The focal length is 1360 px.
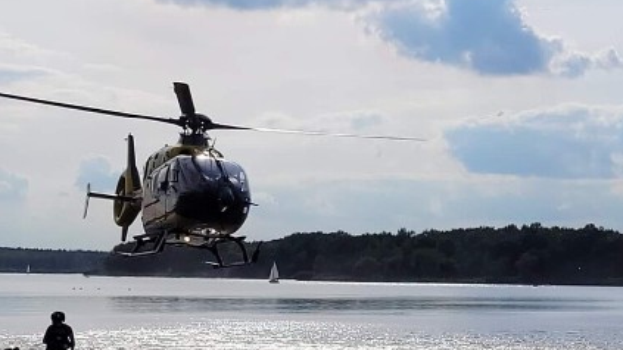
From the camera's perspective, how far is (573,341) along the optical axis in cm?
7648

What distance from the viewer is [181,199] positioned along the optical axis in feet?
127

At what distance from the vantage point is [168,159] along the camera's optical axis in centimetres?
4040

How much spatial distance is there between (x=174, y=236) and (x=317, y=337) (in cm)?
3885

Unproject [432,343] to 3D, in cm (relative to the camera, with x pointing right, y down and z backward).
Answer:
(639, 893, -7218)

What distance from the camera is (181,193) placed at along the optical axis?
3872 cm

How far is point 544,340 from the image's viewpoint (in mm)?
77880

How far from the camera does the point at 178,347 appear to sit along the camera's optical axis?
63154 millimetres

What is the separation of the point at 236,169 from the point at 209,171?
114 cm

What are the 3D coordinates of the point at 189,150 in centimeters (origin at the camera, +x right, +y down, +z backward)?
(-361, -72, -4014)

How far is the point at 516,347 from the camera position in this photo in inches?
2699

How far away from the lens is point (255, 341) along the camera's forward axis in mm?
71589

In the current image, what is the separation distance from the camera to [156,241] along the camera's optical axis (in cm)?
4120

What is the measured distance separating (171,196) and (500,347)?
3309 centimetres

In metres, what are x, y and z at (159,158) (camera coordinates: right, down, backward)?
(-4.64, -0.52, -41.48)
